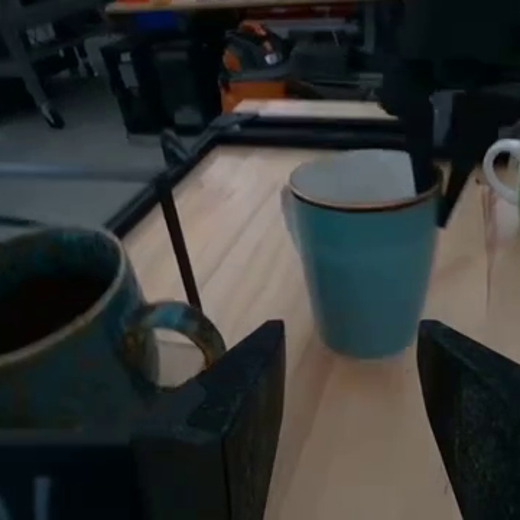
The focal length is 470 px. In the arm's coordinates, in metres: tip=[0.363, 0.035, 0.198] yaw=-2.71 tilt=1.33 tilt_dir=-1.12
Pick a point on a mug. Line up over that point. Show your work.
Mug: at (22, 331)
Going straight down, the gripper lands: below the image
Offset right in the image ≈ -0.175 m
Offset up in the image ≈ 0.107 m
Image right, in the arm's axes = (cos(yaw), sin(yaw)) = (cos(-2.71), sin(-2.71)) = (-0.908, -0.418)
Image up, in the arm's axes = (-sin(yaw), cos(yaw)) = (0.418, -0.908)
Move = offset right × image right + offset up × image up = -0.175 × (-0.908, -0.418) + 0.107 × (0.418, -0.908) = (0.204, -0.024) m
Target = tip + move = (0.363, 0.035) + (0.204, -0.024) = (0.567, 0.011) m
Length of the move = √(0.204² + (-0.024)²) = 0.205 m
Lined up before moving (within 0.02 m)? 0.205 ≥ 0.02, so no
